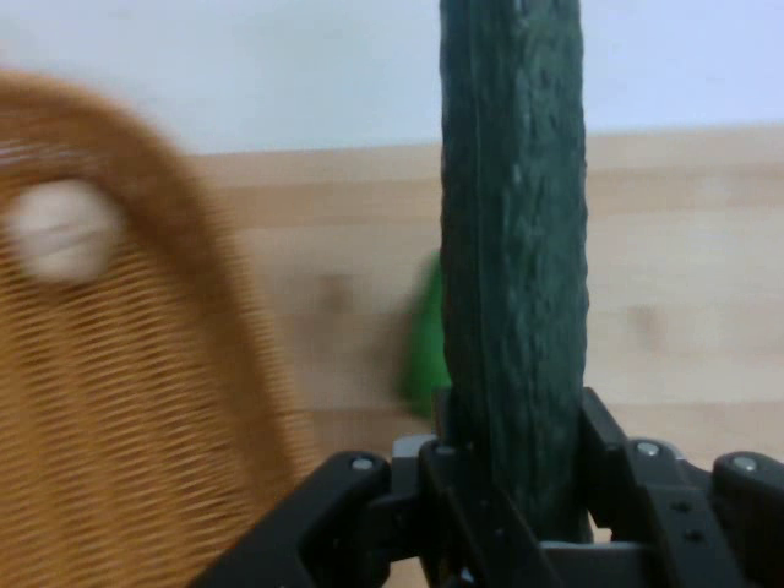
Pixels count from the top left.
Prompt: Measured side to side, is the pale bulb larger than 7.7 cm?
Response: No

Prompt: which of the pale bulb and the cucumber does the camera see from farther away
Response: The pale bulb

